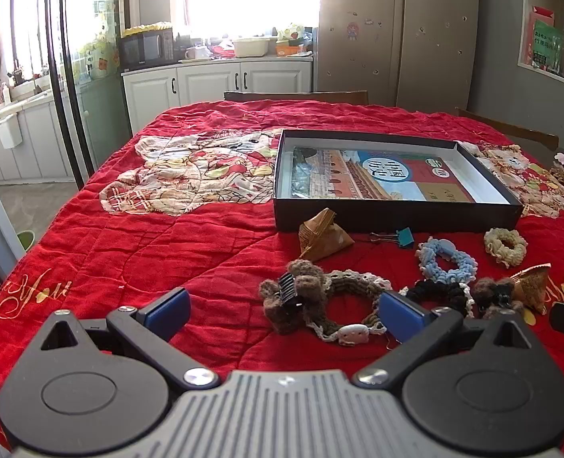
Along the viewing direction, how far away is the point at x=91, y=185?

Roughly 40.3 centimeters.

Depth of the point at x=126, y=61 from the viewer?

Roughly 171.2 centimeters.

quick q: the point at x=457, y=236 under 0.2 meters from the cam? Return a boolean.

False

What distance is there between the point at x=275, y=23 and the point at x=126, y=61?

Roughly 115.3 centimeters.

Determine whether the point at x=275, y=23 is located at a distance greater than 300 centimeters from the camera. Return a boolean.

False

